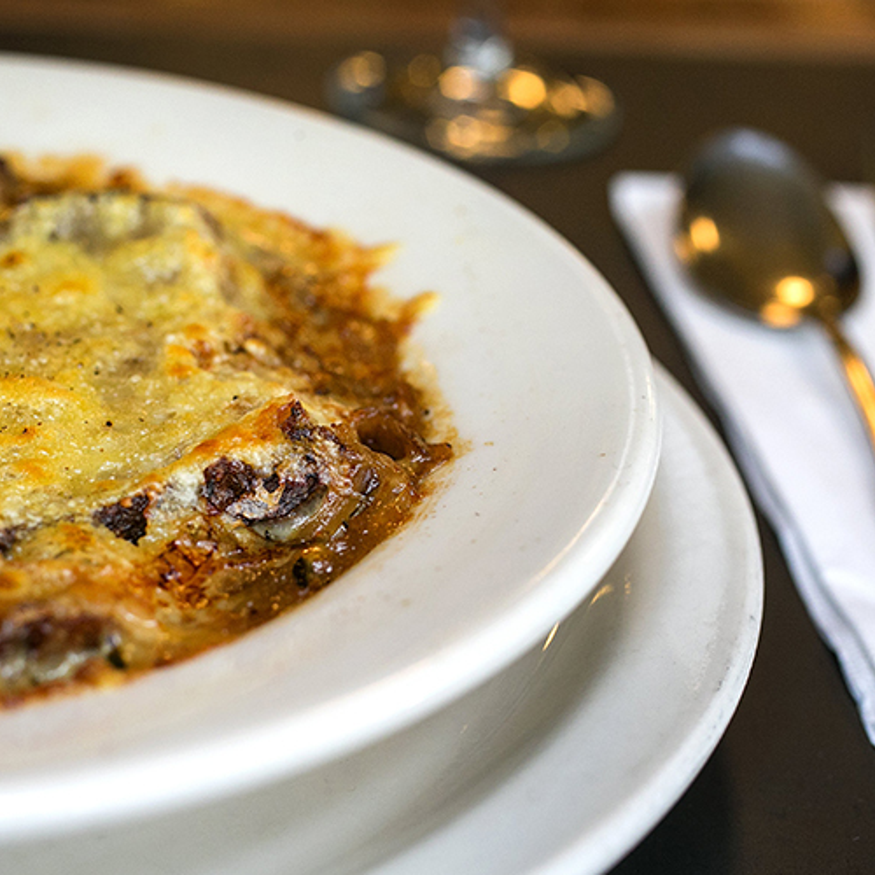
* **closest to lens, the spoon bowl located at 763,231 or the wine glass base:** the spoon bowl
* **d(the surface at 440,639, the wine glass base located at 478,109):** 0.253 m
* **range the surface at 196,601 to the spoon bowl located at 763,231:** 0.191 m
